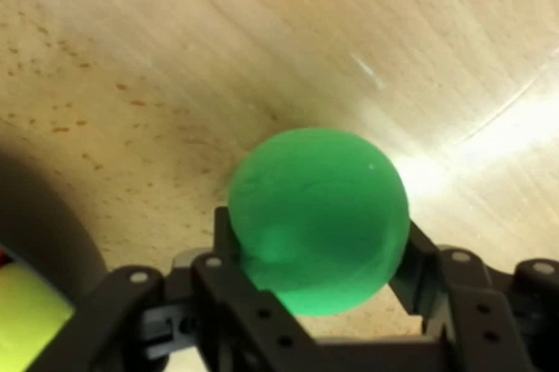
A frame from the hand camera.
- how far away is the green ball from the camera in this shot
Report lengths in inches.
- Approx. 5.1 inches
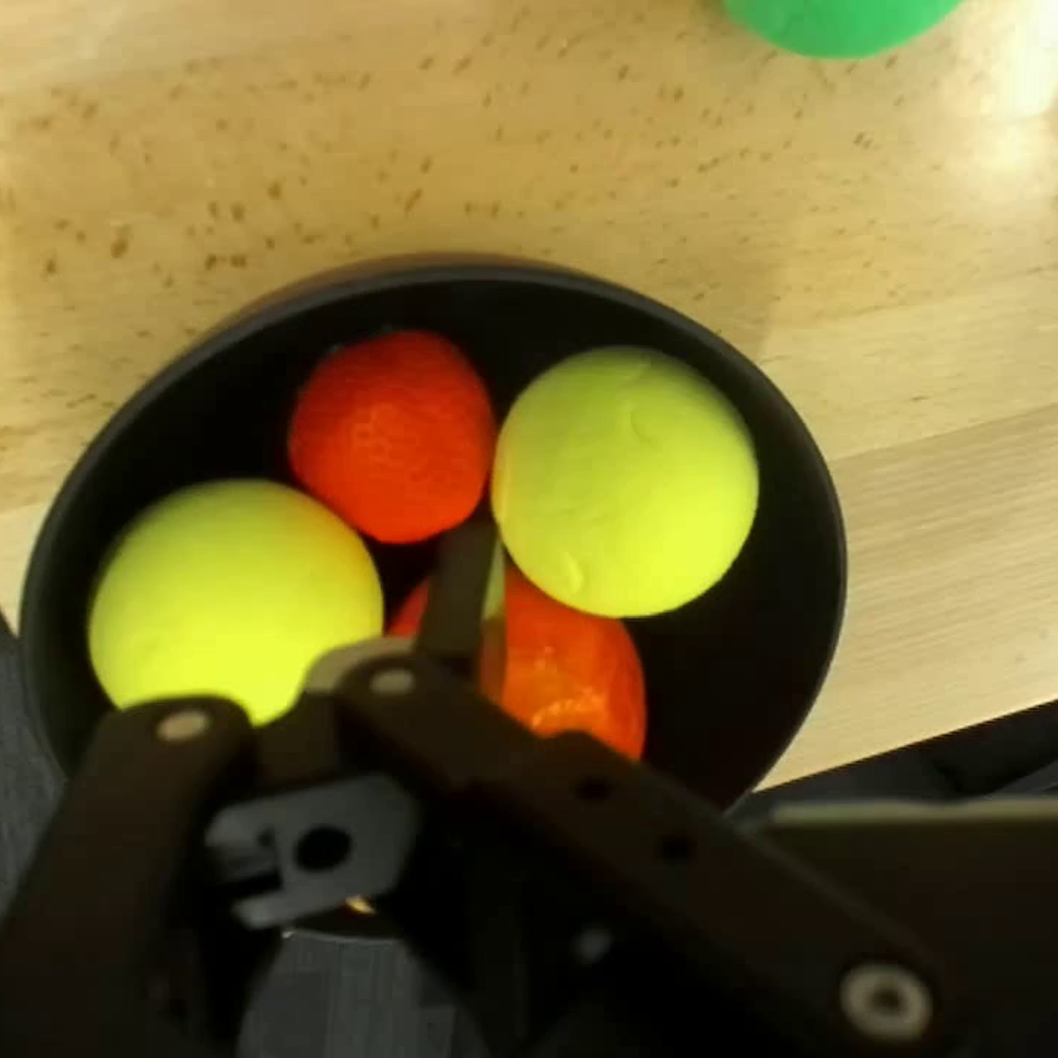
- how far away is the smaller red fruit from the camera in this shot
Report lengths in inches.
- Approx. 8.7 inches
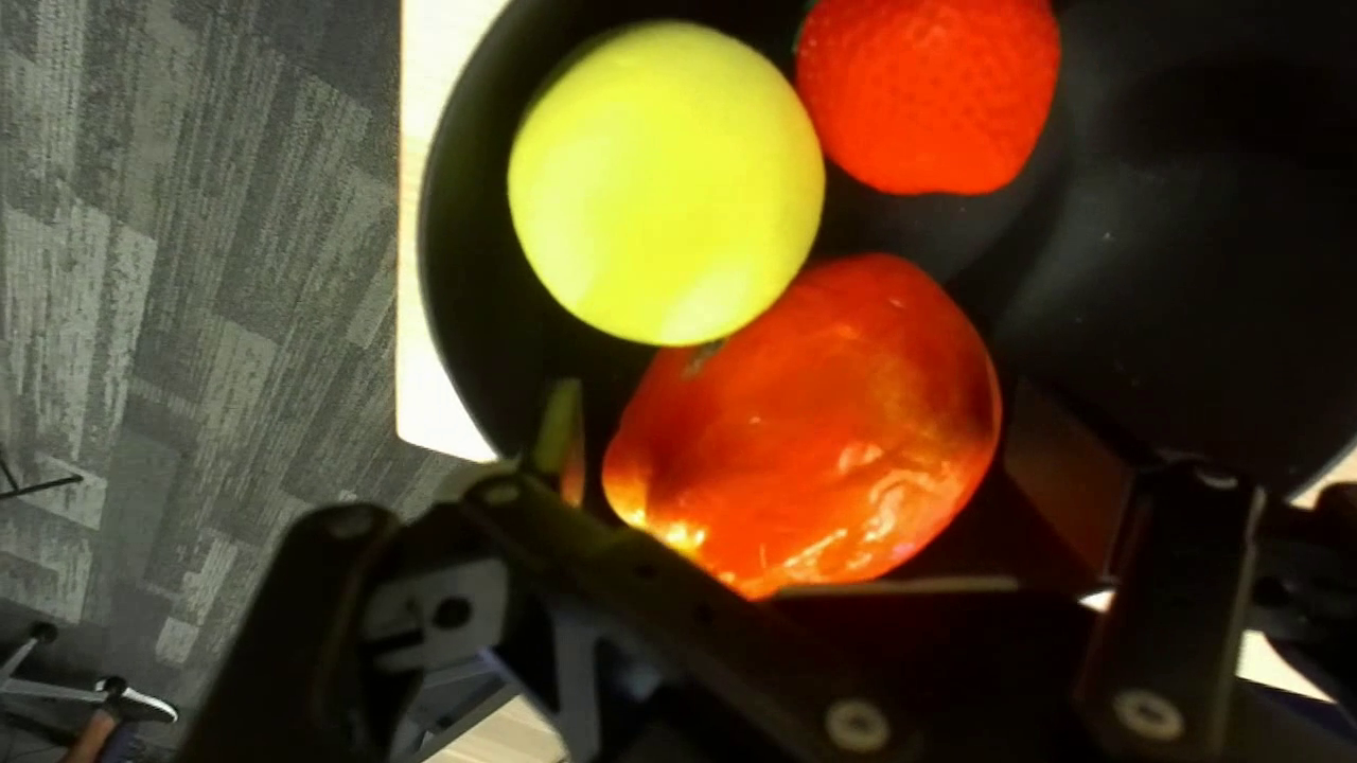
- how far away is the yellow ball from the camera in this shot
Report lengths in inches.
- Approx. 5.0 inches
